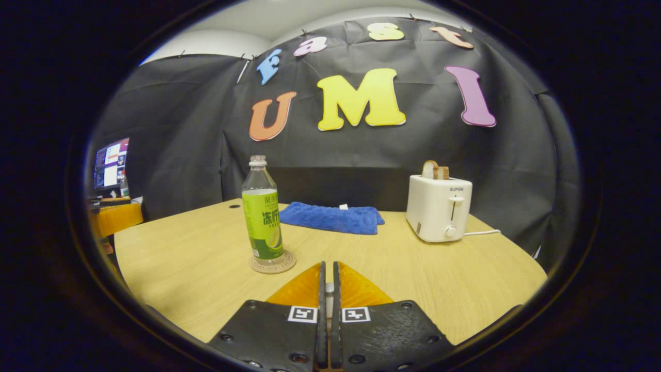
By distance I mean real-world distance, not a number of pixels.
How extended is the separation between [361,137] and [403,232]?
428 millimetres

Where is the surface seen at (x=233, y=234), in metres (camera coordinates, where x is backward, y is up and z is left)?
(-0.399, -0.099, 0.253)

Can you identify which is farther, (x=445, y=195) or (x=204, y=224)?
(x=204, y=224)

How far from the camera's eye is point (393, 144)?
0.56 m

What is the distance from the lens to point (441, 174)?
1.256 feet

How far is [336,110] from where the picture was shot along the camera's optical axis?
2.075ft

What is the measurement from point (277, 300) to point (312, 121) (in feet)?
2.56

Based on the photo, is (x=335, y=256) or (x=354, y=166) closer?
(x=335, y=256)

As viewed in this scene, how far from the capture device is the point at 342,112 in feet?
2.04

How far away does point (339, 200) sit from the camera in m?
0.71

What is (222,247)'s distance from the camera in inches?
12.49

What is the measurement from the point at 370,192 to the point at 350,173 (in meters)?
0.12

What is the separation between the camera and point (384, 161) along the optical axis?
1.923 feet

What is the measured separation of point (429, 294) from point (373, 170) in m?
0.53

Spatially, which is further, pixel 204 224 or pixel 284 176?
pixel 284 176

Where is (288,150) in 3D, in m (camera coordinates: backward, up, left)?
(-0.765, 0.281, 0.188)

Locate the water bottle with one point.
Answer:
(263, 217)

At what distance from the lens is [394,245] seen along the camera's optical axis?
0.35 m
